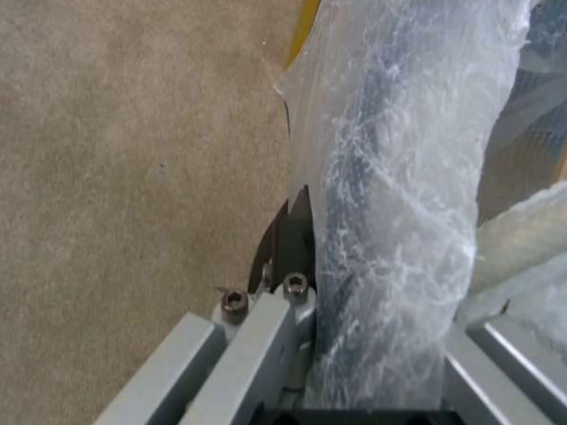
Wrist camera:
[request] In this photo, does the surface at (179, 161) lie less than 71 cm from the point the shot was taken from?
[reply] Yes
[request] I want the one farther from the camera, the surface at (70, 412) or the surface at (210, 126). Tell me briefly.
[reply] The surface at (210, 126) is the more distant one.
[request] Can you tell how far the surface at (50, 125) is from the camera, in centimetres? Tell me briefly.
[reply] Roughly 42.8 cm.
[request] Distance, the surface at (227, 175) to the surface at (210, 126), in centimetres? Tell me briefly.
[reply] Roughly 7.7 cm.
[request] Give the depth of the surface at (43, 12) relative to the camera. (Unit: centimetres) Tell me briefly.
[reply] The depth is 50.3 cm.
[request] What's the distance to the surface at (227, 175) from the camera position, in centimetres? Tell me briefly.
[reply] Its depth is about 48.1 cm.
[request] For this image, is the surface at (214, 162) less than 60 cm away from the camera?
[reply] Yes
